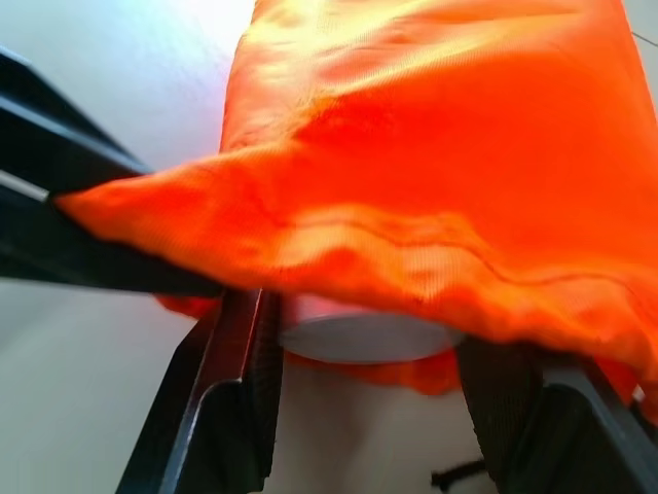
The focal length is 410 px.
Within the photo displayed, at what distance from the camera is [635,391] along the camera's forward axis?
0.063 metres

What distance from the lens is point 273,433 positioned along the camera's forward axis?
73 millimetres

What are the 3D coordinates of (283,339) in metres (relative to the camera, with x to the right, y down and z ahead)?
(-0.008, 0.018, 0.079)

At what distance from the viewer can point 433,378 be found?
9.4 centimetres

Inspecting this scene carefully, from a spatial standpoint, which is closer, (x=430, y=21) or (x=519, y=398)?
(x=519, y=398)

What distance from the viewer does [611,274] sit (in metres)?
0.065

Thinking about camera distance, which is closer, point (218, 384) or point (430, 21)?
point (218, 384)

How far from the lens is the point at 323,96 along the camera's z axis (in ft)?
0.226

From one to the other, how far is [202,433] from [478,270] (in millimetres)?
45

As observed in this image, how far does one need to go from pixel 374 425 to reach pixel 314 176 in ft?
0.199

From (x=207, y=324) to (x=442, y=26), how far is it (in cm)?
7.5

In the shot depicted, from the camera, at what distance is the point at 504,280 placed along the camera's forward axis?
6.0 cm

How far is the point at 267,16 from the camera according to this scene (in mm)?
120

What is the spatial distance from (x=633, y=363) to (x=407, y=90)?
0.182 feet

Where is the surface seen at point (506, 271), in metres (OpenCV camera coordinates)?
(0.028, 0.004, 0.062)

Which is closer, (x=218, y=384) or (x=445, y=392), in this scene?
(x=218, y=384)

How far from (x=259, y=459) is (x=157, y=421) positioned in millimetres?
20

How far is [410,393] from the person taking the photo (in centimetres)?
9.5

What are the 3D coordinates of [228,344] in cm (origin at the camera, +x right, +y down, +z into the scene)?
(-1.5, 1.5, 6.2)

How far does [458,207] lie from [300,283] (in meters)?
0.031

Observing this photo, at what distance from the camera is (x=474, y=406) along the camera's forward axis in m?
0.078
